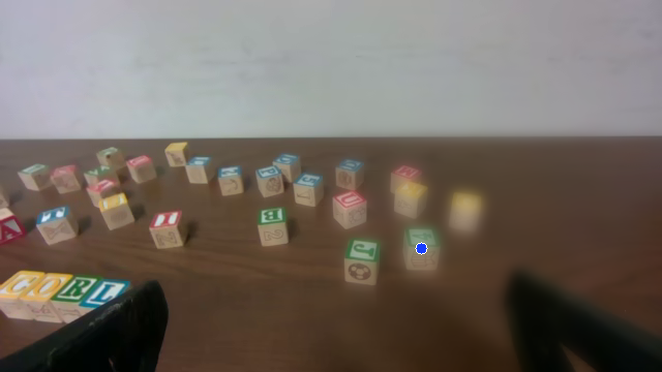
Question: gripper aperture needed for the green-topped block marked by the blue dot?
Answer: 0.034 metres

